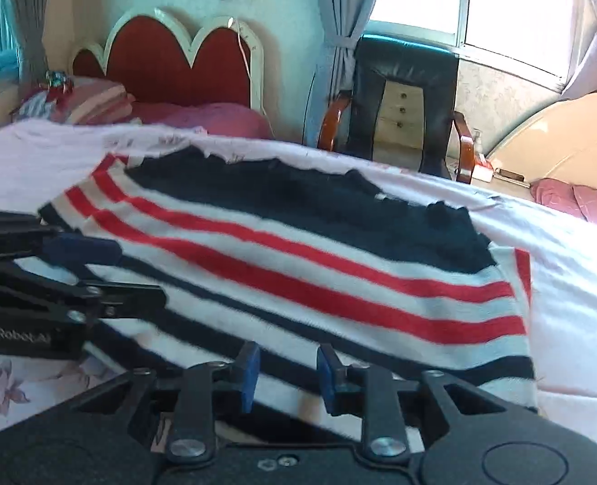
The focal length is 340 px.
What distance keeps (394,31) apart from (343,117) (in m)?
0.507

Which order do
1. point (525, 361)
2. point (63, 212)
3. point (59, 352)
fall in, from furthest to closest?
point (63, 212) → point (525, 361) → point (59, 352)

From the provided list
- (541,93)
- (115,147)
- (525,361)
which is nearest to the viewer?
(525,361)

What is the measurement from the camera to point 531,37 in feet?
3.429

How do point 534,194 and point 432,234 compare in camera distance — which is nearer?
point 432,234

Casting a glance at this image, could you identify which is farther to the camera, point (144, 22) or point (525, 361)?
point (144, 22)

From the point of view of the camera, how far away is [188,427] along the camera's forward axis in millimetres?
61

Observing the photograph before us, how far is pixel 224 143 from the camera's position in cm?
43.6

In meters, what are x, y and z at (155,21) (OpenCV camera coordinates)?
(-0.757, -1.227, 1.434)

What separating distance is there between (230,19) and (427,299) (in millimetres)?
1659

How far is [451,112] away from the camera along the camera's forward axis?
1.257m

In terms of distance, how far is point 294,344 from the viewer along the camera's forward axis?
186 millimetres

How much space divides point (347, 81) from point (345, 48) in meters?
0.147

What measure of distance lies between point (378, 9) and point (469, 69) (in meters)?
0.484

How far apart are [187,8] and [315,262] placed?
1.835 meters

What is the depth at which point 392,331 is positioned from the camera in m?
0.196

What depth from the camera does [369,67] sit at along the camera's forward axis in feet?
4.183

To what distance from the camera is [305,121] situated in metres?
1.504

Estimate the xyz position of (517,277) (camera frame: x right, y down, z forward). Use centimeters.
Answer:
(18.4, 2.5, 24.0)

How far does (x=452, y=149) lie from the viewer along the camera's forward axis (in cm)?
138.5

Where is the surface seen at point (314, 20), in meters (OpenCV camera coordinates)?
(0.079, -1.038, 1.327)

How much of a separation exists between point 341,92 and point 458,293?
4.368 ft
